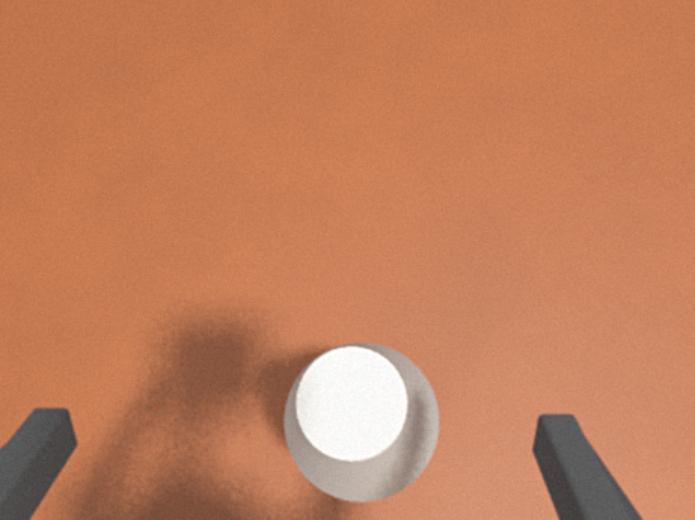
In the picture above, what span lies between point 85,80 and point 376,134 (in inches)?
8.32

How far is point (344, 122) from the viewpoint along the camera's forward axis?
37.0 cm

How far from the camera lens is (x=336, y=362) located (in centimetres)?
15.5

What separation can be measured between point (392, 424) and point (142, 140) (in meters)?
0.30

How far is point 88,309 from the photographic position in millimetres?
337

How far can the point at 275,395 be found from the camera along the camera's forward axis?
0.31m

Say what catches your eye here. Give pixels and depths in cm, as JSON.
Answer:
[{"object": "bottle", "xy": [361, 422], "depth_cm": 14.9}]

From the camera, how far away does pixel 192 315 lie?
13.00 inches

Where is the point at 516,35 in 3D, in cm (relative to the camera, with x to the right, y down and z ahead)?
(11.4, -15.1, 38.4)

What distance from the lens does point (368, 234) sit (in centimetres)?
34.0

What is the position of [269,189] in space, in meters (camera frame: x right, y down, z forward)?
(-0.050, -0.045, 0.357)

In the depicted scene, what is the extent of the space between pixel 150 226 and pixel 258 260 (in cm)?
7.5

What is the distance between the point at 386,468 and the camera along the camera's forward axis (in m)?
0.17

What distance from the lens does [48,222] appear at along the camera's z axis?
0.36 metres

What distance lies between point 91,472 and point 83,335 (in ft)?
0.26
